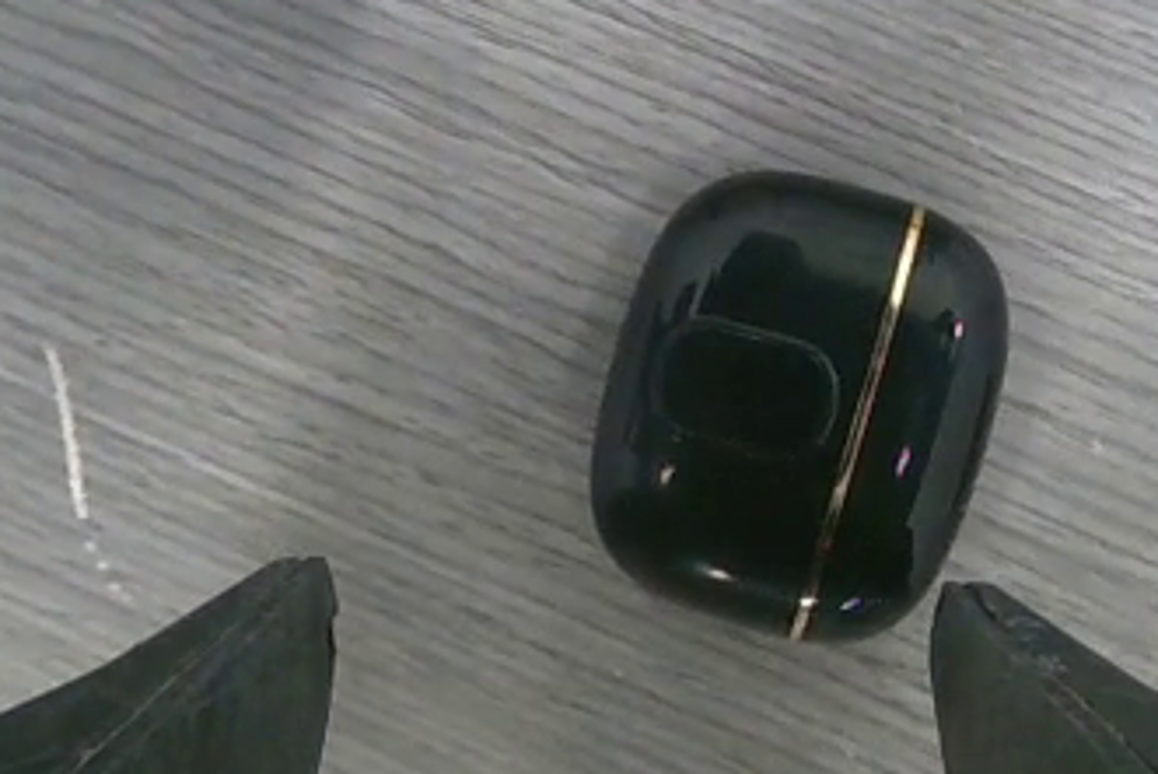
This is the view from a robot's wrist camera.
how wide would u say the glossy black oval charging case seen at (806, 372) is
Reply in plain English.
In reality, the glossy black oval charging case seen at (806, 372) is 4.3 centimetres wide.
